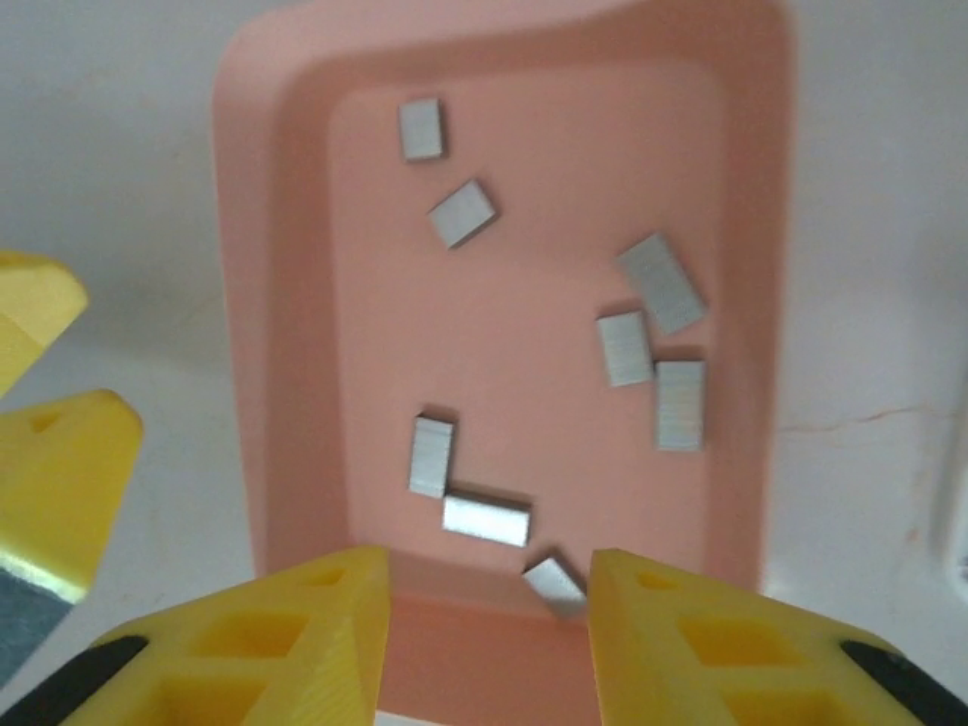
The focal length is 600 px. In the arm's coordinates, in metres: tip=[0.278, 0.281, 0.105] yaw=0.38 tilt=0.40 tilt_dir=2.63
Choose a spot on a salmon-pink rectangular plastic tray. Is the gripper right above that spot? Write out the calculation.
Salmon-pink rectangular plastic tray: at (613, 121)
Going straight down, the gripper lands at: (565, 429)
Error right in the picture: about 0.011 m
Error up in the picture: about 0.087 m
Picture right, in the arm's axes = (cos(yaw), sin(yaw)) = (cos(0.38), sin(0.38)) = (0.929, 0.371)
Picture up, in the arm's axes = (-sin(yaw), cos(yaw)) = (-0.371, 0.929)
Move = error right * picture right + error up * picture up = 0.011 * (0.929, 0.371) + 0.087 * (-0.371, 0.929) = (-0.022, 0.085) m
New position = tip + move = (0.278, 0.281) + (-0.022, 0.085) = (0.256, 0.366) m
Length of the move = sqrt((-0.022)^2 + 0.085^2) = 0.088 m
Lined up (within 0.02 m)? 0.088 >= 0.02, so no
